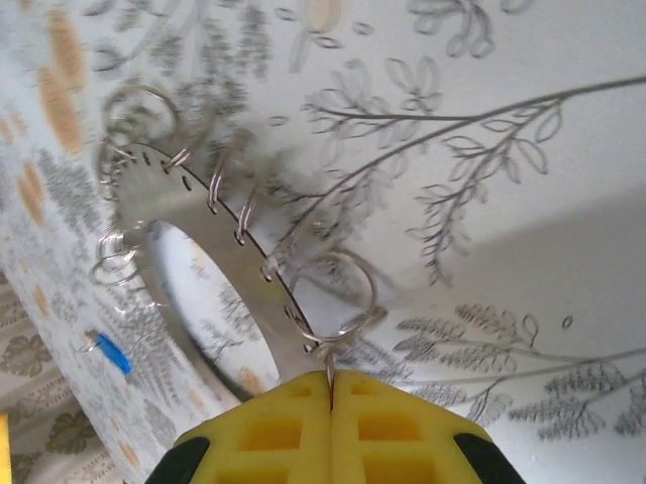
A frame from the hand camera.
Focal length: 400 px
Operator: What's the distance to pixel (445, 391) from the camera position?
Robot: 0.098 m
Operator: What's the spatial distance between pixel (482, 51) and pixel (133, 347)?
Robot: 0.277 m
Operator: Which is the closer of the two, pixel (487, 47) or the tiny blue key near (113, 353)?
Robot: pixel (487, 47)
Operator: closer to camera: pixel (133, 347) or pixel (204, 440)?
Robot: pixel (204, 440)
